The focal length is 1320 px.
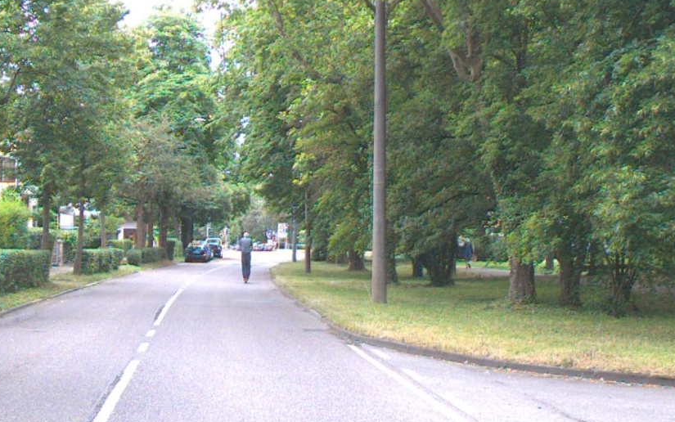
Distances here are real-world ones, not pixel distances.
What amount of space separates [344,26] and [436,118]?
39.9 feet

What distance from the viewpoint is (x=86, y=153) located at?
40.4 m

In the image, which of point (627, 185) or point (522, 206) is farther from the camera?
point (522, 206)

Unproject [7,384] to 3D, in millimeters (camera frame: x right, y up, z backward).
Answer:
(-3530, -1776, -13923)

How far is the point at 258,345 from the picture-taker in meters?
20.2

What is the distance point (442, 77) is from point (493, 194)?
3.16 meters

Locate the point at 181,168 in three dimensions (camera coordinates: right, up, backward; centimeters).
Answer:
(-930, 241, -7816)

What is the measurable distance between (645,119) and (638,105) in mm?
624

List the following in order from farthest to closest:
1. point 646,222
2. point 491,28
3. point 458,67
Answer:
point 458,67, point 491,28, point 646,222

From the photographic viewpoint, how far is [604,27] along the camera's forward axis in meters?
20.1

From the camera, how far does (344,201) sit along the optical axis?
4350cm

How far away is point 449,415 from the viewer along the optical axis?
39.9 feet

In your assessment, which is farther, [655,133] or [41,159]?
[41,159]

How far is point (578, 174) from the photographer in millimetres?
22694

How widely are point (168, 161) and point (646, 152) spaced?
194 feet

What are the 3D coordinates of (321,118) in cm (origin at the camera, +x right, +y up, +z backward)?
(-56, 313, -4704)

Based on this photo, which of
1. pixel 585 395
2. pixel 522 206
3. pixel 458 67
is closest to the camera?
pixel 585 395

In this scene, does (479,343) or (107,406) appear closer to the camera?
(107,406)

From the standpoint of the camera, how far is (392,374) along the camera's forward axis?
16203mm

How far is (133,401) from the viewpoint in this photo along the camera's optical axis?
12.7 metres

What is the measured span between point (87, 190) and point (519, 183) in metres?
24.5

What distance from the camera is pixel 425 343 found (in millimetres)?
19787

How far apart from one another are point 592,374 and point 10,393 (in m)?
7.18
